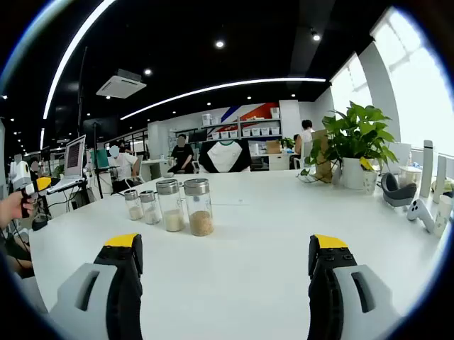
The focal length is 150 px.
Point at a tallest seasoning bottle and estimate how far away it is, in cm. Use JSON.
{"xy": [198, 207], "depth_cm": 29.9}
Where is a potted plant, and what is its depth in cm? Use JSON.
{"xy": [352, 145], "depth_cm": 42.0}
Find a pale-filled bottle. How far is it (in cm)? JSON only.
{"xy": [171, 205], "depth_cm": 31.8}
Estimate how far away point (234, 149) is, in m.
1.335
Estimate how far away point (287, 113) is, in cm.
459.2
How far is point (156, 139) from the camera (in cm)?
531.9
